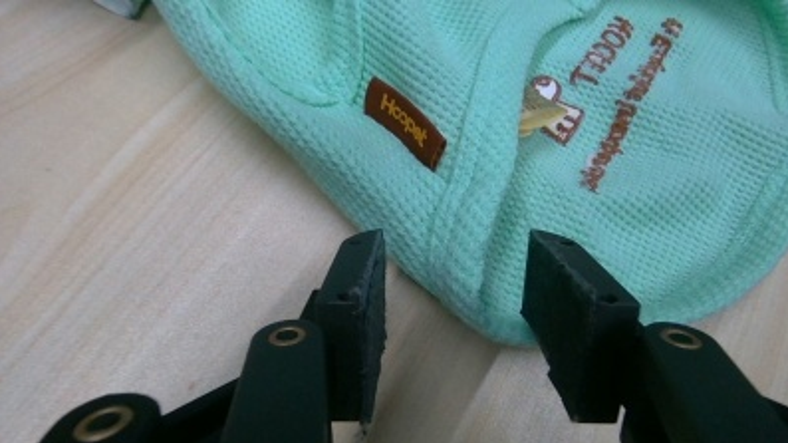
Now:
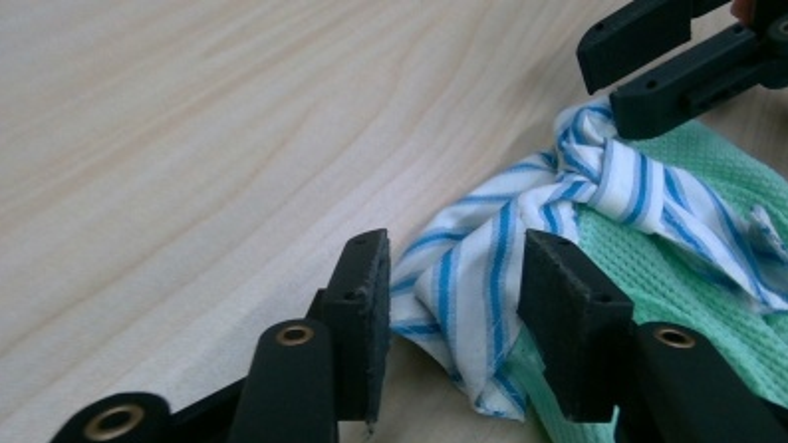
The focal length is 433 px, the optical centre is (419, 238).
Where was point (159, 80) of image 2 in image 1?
out of view
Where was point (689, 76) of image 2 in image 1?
moved
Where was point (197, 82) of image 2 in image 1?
out of view
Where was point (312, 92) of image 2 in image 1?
out of view
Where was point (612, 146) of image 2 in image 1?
moved
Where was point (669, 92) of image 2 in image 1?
moved
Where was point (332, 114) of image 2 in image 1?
out of view
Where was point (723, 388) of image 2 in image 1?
on the gripper
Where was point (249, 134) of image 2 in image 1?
out of view
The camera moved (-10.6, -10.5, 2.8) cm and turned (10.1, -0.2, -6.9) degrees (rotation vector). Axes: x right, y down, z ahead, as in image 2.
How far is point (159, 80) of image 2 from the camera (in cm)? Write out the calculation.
In image 1: out of view, so can't triangulate
Estimated depth ≈ 16.0 cm
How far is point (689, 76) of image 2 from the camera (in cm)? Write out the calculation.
In image 1: it moved, so can't triangulate
Estimated depth ≈ 13.1 cm
